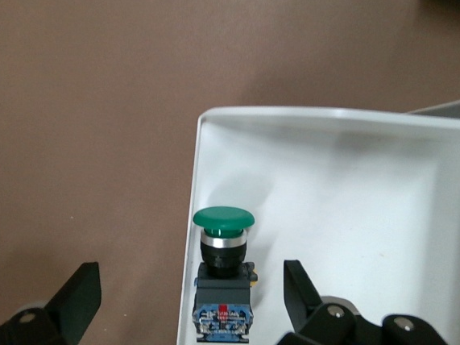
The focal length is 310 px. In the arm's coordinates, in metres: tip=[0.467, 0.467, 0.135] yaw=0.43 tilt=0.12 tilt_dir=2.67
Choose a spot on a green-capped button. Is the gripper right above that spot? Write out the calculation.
Green-capped button: at (221, 222)
Spot straight below the gripper: (197, 248)
Error right in the picture ≈ 0.015 m
Error up in the picture ≈ 0.018 m
Picture right, in the arm's axes = (cos(yaw), sin(yaw)) = (cos(0.43), sin(0.43)) = (0.909, 0.417)
Picture up, in the arm's axes = (-sin(yaw), cos(yaw)) = (-0.417, 0.909)
Move = error right * picture right + error up * picture up = 0.015 * (0.909, 0.417) + 0.018 * (-0.417, 0.909) = (0.006, 0.023) m
Goal = tip + move = (0.467, 0.467) + (0.006, 0.023) = (0.473, 0.490) m
Distance to move = sqrt(0.006^2 + 0.023^2) = 0.024 m
Lined up (within 0.02 m)? 0.024 >= 0.02, so no
